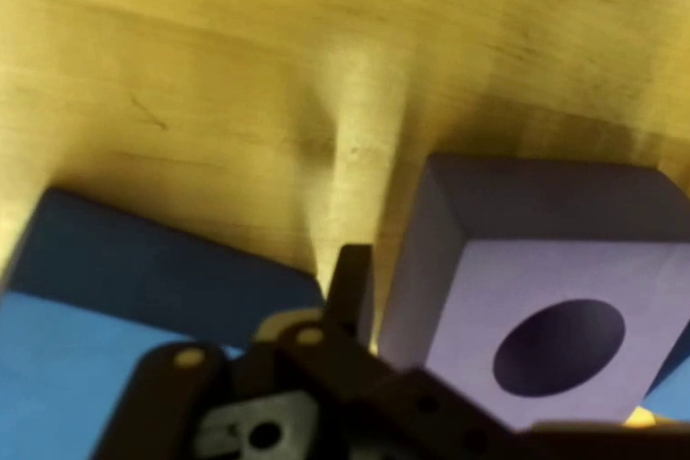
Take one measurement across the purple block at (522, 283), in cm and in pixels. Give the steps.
Physical size ≈ 8.1 cm
Opposite edges: (402, 252), (685, 326)
Size in pixels = sqrt((685 - 402)^2 + (326 - 252)^2) = 293 px
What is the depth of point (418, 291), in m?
0.176
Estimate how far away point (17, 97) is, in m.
0.148
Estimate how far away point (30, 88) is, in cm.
14.7
